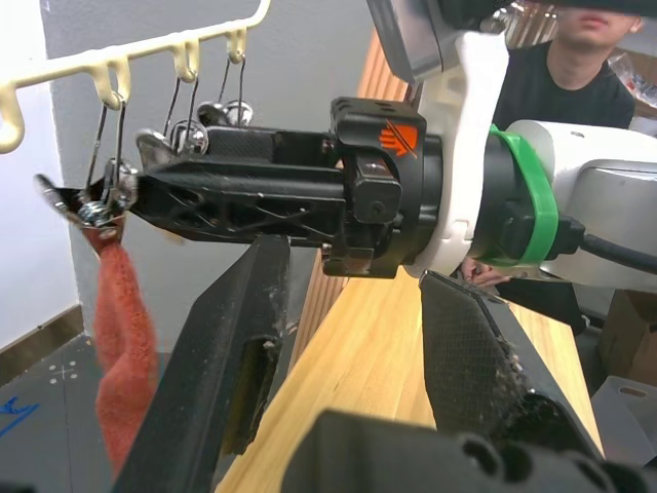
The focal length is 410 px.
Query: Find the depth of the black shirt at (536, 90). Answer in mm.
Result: Its depth is about 884 millimetres.
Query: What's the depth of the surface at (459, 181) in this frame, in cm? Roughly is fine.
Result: Approximately 12 centimetres.
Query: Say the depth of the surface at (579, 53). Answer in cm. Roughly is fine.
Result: About 83 centimetres.
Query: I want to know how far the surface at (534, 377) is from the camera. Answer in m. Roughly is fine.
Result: Its depth is about 0.06 metres.
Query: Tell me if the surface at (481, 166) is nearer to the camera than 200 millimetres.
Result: Yes.
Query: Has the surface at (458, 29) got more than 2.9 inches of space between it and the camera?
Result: Yes.
